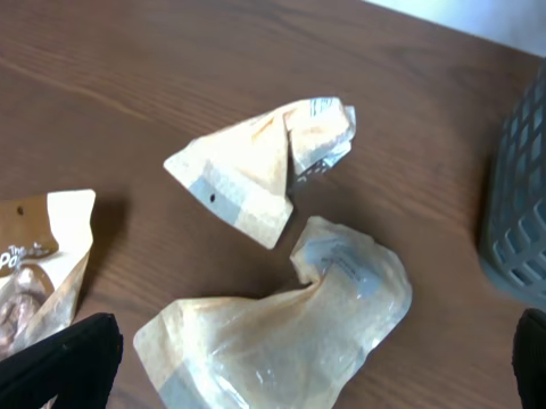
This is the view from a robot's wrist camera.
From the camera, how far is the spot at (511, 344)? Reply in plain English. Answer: It's roughly 313 millimeters from the lens.
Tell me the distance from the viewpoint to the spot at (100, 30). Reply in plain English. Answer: About 493 millimeters.
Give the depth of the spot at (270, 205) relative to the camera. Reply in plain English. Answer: The spot at (270, 205) sits about 324 millimeters away.
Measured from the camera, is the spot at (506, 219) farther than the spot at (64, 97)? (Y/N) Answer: N
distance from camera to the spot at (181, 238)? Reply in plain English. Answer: It's 352 millimeters away.
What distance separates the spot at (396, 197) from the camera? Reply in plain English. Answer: Around 385 millimeters.
